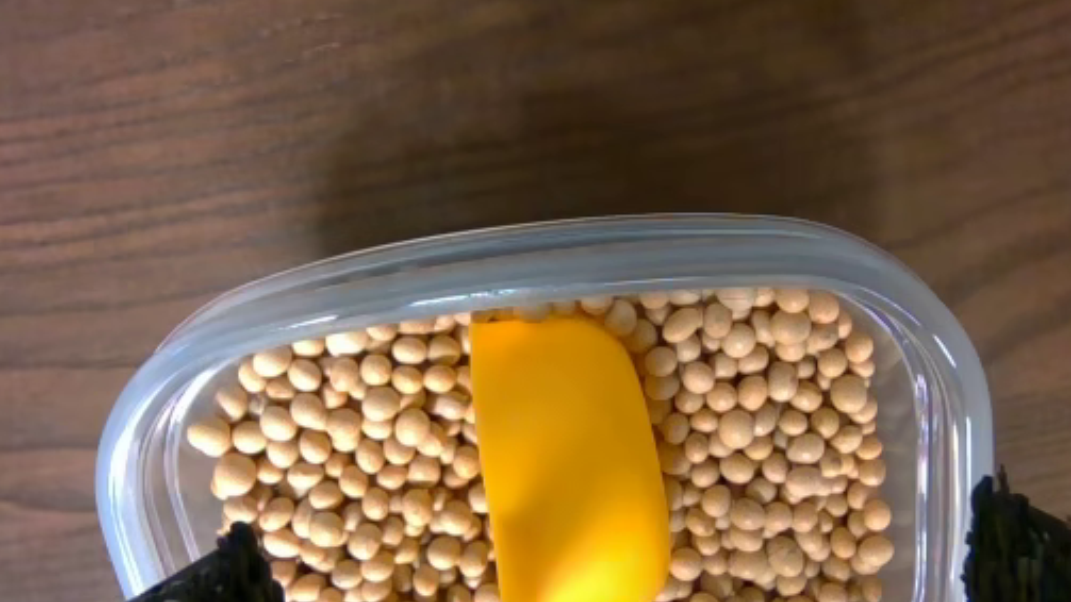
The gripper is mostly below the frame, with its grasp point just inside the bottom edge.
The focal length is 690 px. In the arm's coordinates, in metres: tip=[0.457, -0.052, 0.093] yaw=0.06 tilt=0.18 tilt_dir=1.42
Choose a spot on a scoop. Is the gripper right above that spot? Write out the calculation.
Scoop: at (565, 428)
Spot straight below the gripper: (591, 463)
Offset right in the image ~ -0.006 m
Offset up in the image ~ 0.006 m
Image right, in the arm's axes = (cos(yaw), sin(yaw)) = (cos(0.06), sin(0.06)) = (0.998, 0.060)
Image up, in the arm's axes = (-sin(yaw), cos(yaw)) = (-0.060, 0.998)
Move = offset right * image right + offset up * image up = -0.006 * (0.998, 0.060) + 0.006 * (-0.060, 0.998) = (-0.006, 0.006) m
Goal = tip + move = (0.457, -0.052) + (-0.006, 0.006) = (0.451, -0.046) m
Length of the move = sqrt((-0.006)**2 + 0.006**2) = 0.008 m
Lined up (within 0.02 m)? 0.008 < 0.02, so yes
